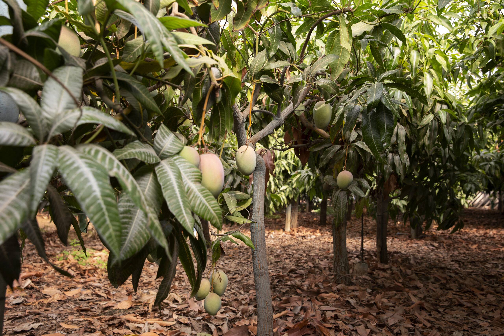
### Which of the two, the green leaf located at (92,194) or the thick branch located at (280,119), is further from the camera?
The thick branch.

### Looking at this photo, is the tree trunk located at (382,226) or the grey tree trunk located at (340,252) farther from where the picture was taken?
The tree trunk.

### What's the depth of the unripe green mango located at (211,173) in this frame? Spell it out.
Three feet.

